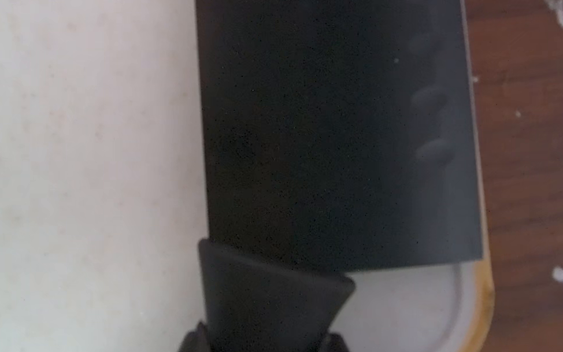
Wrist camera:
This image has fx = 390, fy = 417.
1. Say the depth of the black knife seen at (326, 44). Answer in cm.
9.4
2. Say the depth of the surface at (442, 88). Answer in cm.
10.0
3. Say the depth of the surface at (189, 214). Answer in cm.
10.5
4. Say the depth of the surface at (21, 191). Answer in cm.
10.1
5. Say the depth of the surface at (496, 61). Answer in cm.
11.2
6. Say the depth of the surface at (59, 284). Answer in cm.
10.4
